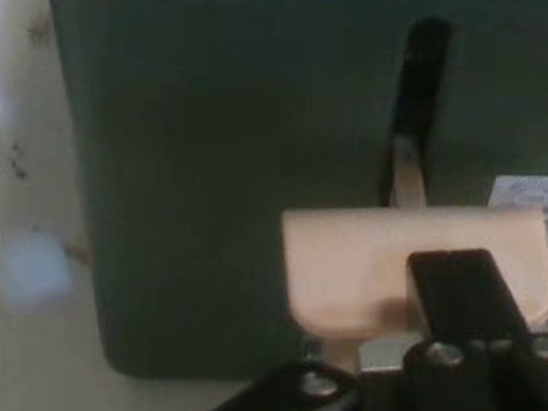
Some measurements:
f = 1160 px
[request] closer one? pixel 224,99 / pixel 319,408
Reply in plain English.
[reply] Comparing how far pixel 224,99 and pixel 319,408 are from the camera, the nearer is pixel 319,408.
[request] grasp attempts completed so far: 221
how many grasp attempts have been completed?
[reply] 221 grasp attempts
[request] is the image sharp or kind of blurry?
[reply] kind of blurry
[request] distance camera the point at 356,265
Reply in plain English.
[reply] In this image, the depth of the point at 356,265 is roughly 201 mm.
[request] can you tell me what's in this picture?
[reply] a dark green panel with rounded corners and a narrow dark slot sits on a pale, marked surface, with a beige piece and black gripper parts in front of it.
